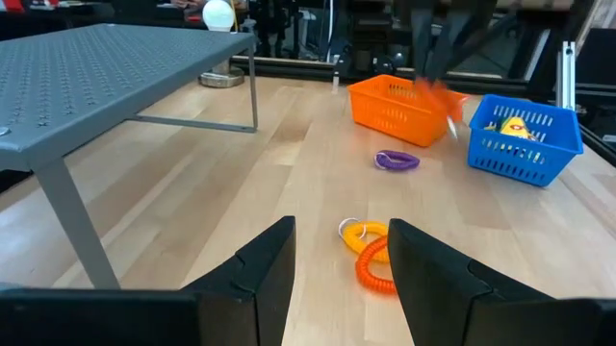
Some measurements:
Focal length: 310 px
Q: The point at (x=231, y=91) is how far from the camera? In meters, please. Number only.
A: 0.64
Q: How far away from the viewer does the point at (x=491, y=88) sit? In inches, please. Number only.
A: 26
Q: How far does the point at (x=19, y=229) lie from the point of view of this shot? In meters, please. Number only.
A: 0.29
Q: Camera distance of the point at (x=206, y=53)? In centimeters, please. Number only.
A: 30
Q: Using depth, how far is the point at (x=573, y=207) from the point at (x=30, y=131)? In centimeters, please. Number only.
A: 45
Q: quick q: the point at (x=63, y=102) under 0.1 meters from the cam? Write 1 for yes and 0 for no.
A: 0
